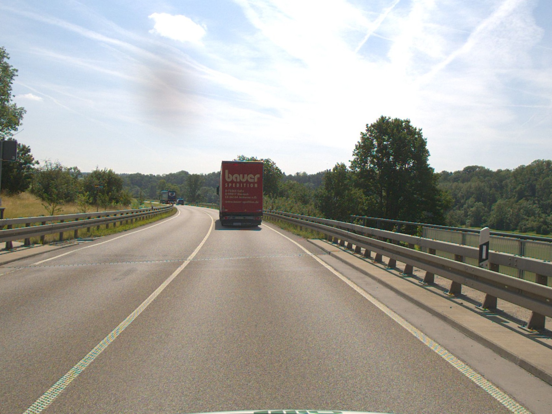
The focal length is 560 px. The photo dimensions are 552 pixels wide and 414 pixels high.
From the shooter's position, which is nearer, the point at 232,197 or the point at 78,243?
the point at 78,243

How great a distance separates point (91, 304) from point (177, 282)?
2.60 metres

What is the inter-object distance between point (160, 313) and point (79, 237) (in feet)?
52.3

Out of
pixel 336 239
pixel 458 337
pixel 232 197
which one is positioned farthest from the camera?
pixel 232 197

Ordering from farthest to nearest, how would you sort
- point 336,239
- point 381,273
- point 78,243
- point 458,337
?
1. point 336,239
2. point 78,243
3. point 381,273
4. point 458,337

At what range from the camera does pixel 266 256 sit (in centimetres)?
1640

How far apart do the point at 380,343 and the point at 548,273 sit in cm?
221

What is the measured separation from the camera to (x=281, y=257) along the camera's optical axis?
16265mm

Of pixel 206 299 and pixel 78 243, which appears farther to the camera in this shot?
pixel 78 243

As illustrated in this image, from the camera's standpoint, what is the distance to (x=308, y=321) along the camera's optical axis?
7.36 m

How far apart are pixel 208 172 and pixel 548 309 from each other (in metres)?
28.1

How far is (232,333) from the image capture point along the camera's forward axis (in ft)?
21.8

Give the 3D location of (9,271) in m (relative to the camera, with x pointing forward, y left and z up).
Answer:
(12.33, 5.93, -1.37)

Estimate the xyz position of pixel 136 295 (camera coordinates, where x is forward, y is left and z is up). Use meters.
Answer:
(9.23, 2.32, -1.40)

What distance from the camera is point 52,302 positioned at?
8.59 m

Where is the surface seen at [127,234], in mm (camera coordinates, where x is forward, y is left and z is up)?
(25240, 6758, -1196)

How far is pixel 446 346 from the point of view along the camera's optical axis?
6.11 meters

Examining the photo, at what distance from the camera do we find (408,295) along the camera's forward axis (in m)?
9.52

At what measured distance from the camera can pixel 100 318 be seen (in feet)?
23.8

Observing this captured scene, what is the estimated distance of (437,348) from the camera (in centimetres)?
608

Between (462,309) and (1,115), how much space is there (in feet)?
272

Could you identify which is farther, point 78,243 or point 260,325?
point 78,243

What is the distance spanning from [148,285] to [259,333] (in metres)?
4.22
